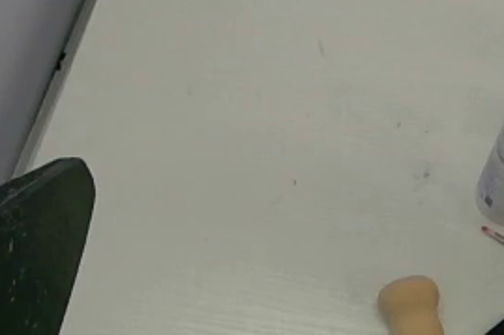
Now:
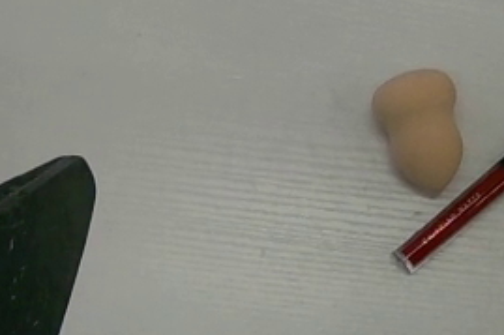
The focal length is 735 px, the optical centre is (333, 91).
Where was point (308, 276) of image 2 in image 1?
out of view
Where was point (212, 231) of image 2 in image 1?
out of view
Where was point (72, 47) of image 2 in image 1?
[156, 246]
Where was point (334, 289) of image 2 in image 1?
out of view
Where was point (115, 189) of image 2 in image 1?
out of view
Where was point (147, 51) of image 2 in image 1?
[212, 251]
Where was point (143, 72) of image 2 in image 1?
[208, 267]
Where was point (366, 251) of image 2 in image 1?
out of view
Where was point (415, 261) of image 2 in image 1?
out of view
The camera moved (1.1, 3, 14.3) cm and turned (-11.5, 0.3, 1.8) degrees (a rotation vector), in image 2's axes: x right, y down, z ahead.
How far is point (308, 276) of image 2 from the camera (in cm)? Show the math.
Match in image 1: out of view, so can't triangulate
Estimated depth ≈ 33.9 cm
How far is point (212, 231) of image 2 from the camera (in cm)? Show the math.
Match in image 1: out of view, so can't triangulate
Estimated depth ≈ 34.6 cm
